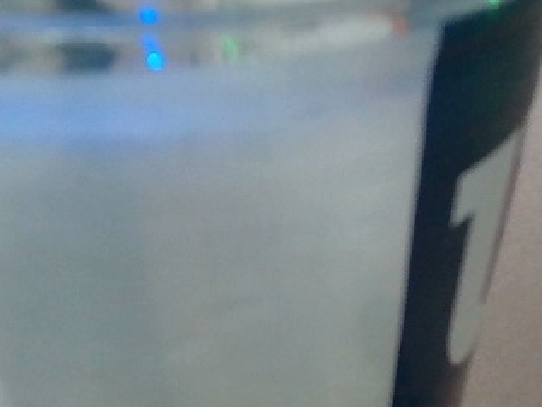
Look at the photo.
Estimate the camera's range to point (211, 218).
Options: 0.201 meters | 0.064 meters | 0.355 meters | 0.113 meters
0.064 meters
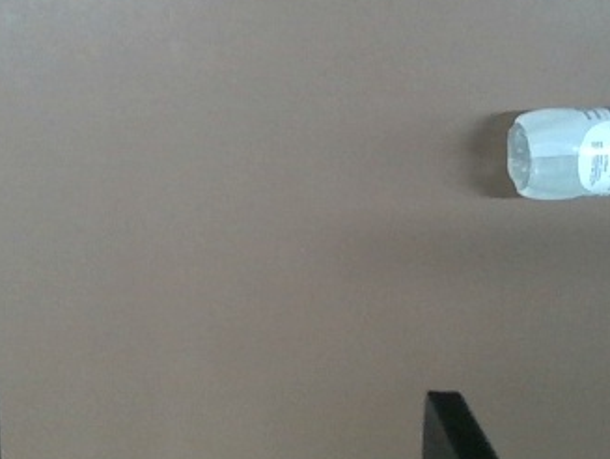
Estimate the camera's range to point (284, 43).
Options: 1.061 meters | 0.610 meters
0.610 meters
